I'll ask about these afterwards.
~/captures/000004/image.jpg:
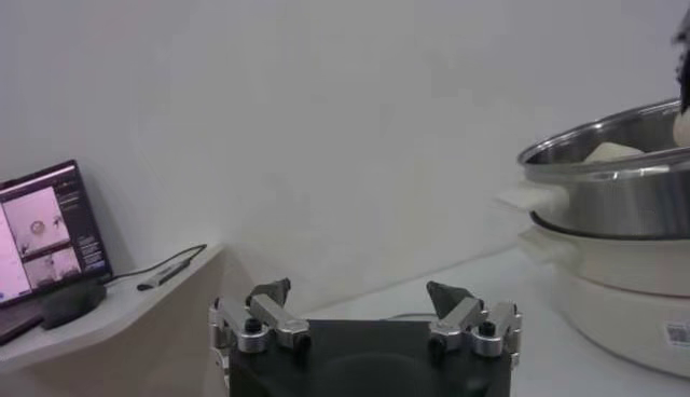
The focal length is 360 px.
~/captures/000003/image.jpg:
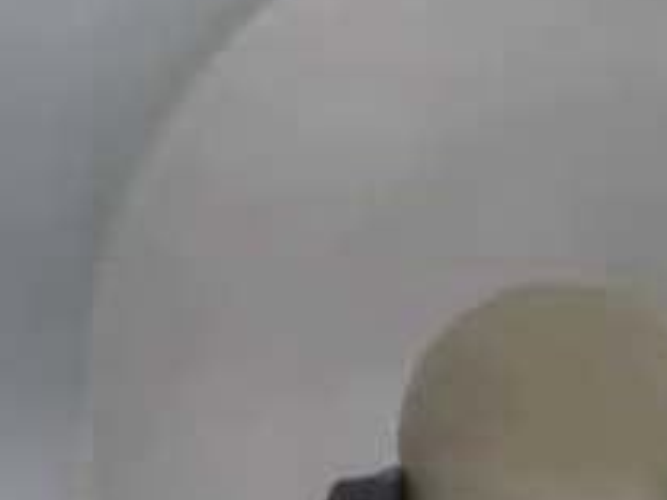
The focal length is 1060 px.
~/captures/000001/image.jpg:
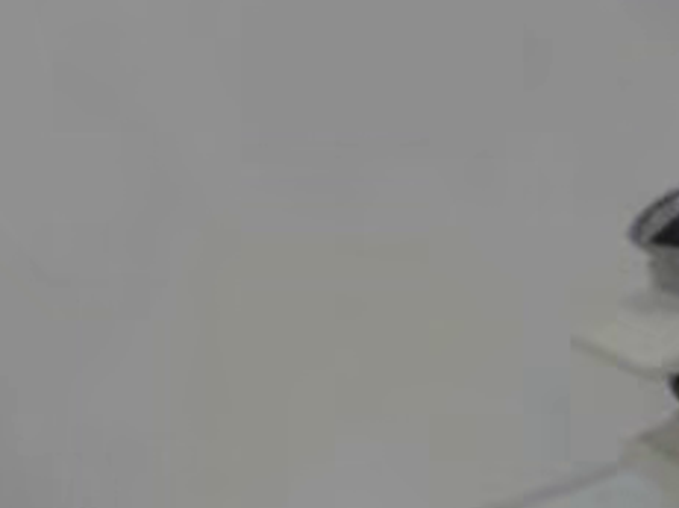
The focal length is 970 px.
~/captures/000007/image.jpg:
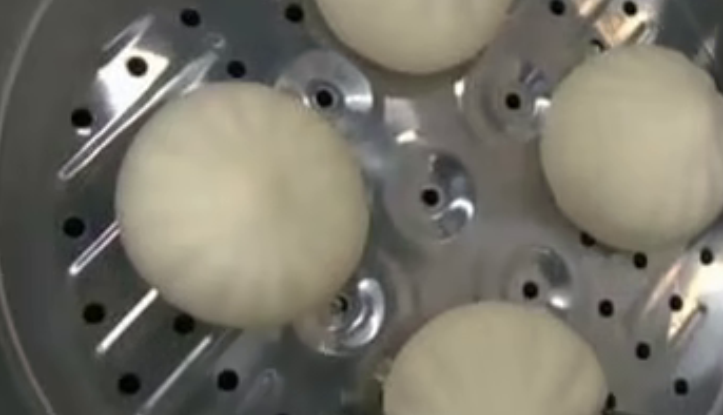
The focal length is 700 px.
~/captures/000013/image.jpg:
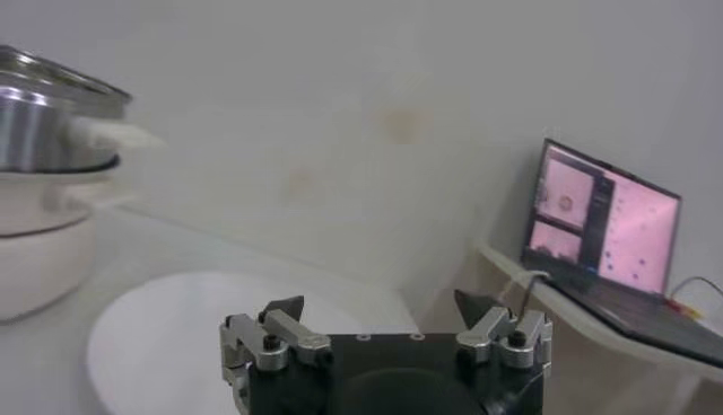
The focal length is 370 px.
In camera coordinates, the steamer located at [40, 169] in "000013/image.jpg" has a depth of 30.3 centimetres.
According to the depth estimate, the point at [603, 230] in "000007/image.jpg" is 23.7 centimetres from the camera.
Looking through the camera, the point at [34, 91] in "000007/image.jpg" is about 24.2 centimetres away.
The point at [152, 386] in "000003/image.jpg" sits 30.4 centimetres from the camera.
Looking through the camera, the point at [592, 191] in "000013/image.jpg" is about 75.1 centimetres away.
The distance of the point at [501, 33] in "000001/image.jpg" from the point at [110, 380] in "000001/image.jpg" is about 37.7 centimetres.
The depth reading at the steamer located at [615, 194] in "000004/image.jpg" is 30.7 centimetres.
